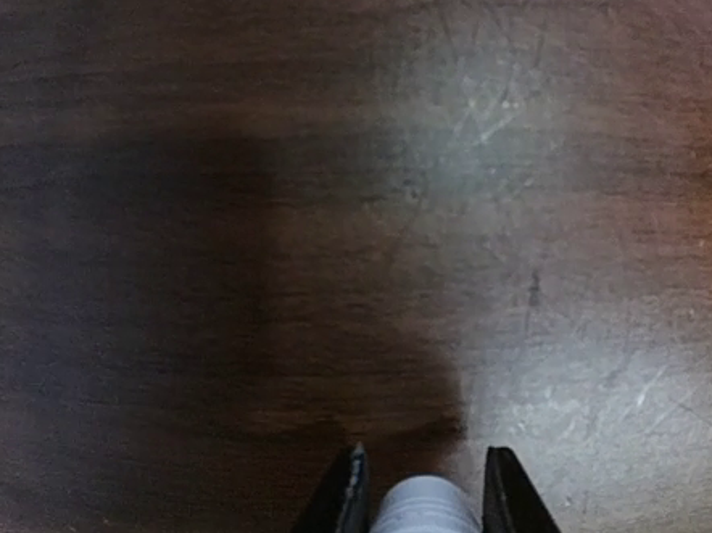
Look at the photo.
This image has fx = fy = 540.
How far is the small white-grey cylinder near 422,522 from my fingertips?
13 millimetres
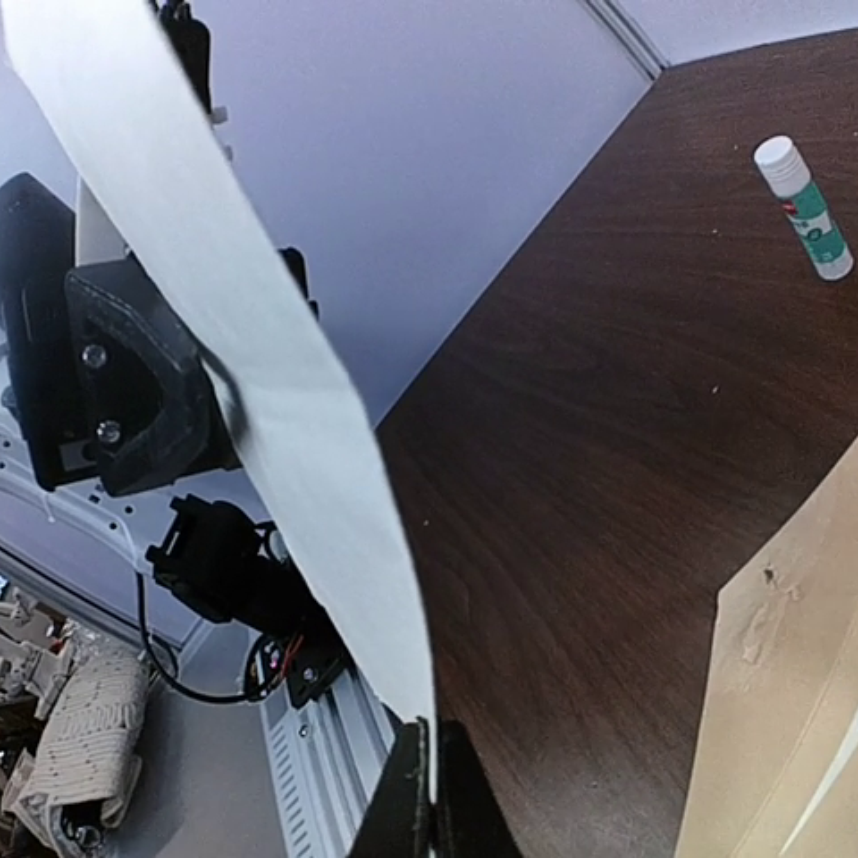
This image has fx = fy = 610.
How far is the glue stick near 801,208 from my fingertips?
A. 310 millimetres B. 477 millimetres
A
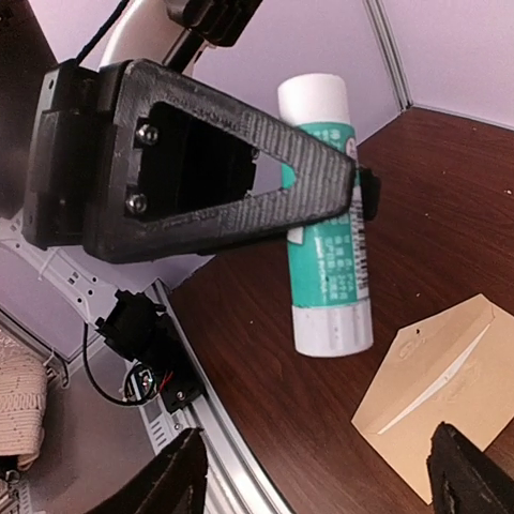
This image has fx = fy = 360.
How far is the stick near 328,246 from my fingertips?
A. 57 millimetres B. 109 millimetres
A
